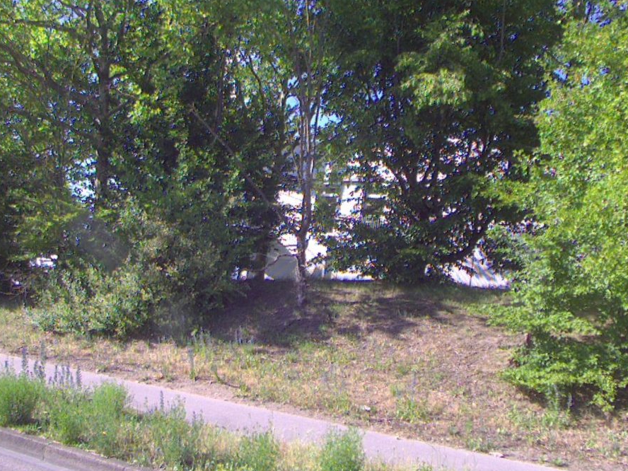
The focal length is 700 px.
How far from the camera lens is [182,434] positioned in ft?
22.6

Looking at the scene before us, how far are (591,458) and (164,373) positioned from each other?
650 cm

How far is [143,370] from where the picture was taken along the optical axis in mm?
11522

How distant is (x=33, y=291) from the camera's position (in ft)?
56.3

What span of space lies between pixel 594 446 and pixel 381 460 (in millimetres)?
3899

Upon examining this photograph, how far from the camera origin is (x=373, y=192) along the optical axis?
1462 centimetres

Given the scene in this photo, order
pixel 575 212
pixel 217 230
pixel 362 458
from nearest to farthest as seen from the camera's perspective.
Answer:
pixel 362 458, pixel 575 212, pixel 217 230

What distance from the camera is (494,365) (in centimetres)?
1118

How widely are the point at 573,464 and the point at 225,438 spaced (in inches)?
169

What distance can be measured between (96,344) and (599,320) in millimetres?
9000

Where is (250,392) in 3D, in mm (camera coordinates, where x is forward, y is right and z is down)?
(10642, -987, 2344)

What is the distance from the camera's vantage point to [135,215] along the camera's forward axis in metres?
14.5

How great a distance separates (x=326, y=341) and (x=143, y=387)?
368 centimetres

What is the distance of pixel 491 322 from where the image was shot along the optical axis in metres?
11.7

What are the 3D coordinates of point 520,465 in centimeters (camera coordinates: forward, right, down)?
(818, 241, 260)

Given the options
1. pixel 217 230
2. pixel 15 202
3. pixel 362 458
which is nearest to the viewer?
pixel 362 458

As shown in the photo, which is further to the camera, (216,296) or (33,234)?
(33,234)

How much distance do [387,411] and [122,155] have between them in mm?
9601

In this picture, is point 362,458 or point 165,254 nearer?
point 362,458

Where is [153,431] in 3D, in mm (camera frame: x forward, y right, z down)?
(7034, -1682, 1965)

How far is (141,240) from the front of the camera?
14.3m

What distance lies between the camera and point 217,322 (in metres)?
14.1

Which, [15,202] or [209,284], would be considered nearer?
[209,284]
